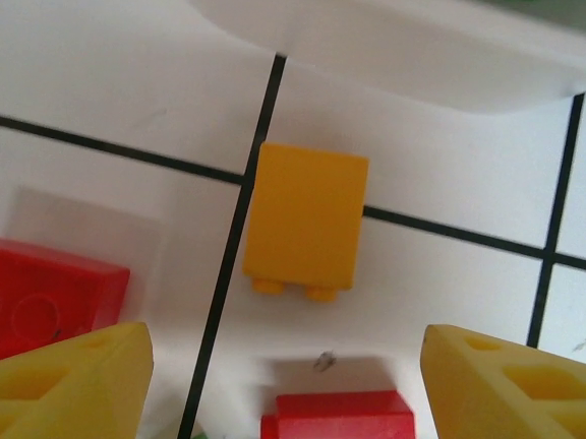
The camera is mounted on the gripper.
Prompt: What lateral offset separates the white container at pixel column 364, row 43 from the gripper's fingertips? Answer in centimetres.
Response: right by 1.8 centimetres

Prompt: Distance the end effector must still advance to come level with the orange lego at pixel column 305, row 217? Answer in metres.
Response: 0.031 metres

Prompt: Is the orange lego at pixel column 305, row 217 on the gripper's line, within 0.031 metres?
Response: yes

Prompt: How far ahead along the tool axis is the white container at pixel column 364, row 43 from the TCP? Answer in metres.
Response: 0.033 metres

